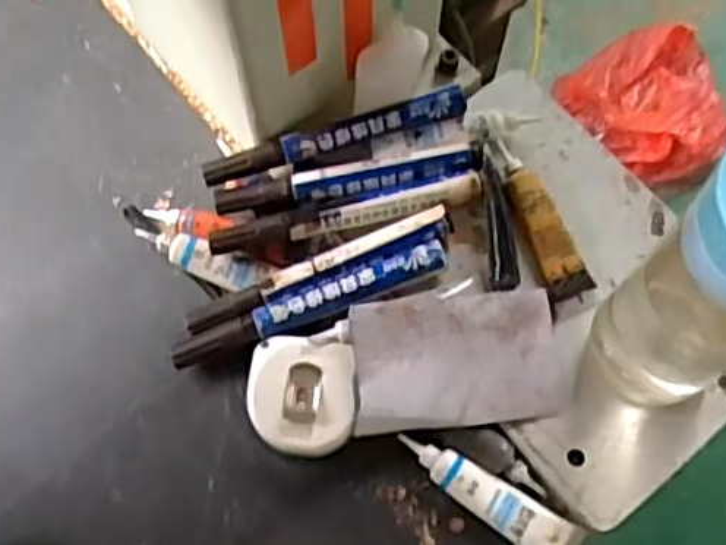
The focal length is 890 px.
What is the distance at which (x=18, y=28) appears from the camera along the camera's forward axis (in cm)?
61.7

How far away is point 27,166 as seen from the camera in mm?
575

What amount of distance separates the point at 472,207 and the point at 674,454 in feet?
0.60

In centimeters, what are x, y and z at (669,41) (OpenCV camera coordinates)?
(50.7, -38.1, 148.5)

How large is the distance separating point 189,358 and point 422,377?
133 millimetres

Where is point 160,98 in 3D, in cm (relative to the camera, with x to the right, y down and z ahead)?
(-13.6, -11.6, 59.7)

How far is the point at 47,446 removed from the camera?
514mm

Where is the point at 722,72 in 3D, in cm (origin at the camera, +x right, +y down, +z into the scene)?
(60.8, -33.8, 152.2)

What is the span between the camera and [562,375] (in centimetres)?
50.4

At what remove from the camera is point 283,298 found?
0.52m

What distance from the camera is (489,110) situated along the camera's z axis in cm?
55.6

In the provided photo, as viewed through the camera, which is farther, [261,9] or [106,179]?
[106,179]

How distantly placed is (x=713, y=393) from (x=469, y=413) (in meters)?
0.14

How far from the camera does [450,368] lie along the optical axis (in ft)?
1.62

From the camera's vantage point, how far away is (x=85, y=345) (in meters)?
0.53

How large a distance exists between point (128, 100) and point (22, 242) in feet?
0.39

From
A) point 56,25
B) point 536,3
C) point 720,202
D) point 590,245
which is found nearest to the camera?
point 720,202

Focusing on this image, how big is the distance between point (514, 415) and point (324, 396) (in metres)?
0.11

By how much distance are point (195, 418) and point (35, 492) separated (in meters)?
0.10

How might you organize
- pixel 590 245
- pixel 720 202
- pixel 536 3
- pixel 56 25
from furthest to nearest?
pixel 536 3
pixel 56 25
pixel 590 245
pixel 720 202

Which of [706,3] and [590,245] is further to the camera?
[706,3]

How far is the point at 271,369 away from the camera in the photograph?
1.652 feet

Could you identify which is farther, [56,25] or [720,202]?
[56,25]
